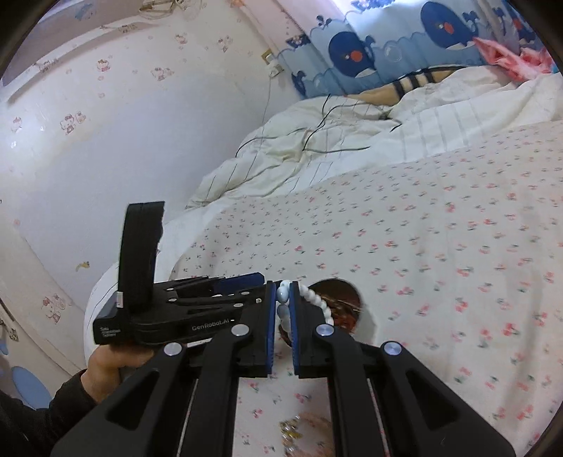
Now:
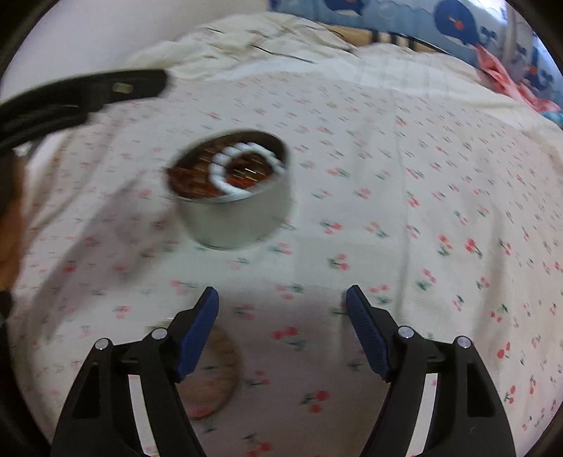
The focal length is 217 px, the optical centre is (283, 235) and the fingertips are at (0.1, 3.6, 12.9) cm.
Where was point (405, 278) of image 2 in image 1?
[446, 378]
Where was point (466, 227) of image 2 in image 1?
[507, 311]
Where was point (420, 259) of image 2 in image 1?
[460, 359]
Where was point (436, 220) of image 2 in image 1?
[480, 316]
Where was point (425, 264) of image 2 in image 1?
[464, 362]
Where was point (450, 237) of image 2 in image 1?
[491, 328]
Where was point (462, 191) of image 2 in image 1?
[506, 269]
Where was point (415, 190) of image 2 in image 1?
[464, 292]
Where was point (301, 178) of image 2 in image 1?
[378, 303]
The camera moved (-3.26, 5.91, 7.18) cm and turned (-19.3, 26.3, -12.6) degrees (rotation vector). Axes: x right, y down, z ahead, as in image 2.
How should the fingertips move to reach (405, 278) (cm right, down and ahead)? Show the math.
In image 1: (446, 378)
Lens distortion: too large to triangulate
Estimated depth ≈ 11.9 cm
Right of the camera ≈ 7.7 cm
Down from the camera ≈ 2.7 cm
From the fingertips = (right, down, depth) − fingertips = (7.7, 2.7, 11.9) − (0.1, 3.6, 12.9) = (7.6, -0.9, -1.0) cm
Would the fingertips close on that exact spot? no
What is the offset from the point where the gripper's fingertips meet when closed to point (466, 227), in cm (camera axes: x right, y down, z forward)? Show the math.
In image 1: (507, 311)
Lens distortion: too large to triangulate
Estimated depth ≈ 13.0 cm
Right of the camera ≈ 15.0 cm
Down from the camera ≈ -0.7 cm
From the fingertips = (right, down, depth) − fingertips = (15.0, -0.7, 13.0) − (0.1, 3.6, 12.9) = (14.9, -4.3, 0.1) cm
Would the fingertips close on that exact spot? no
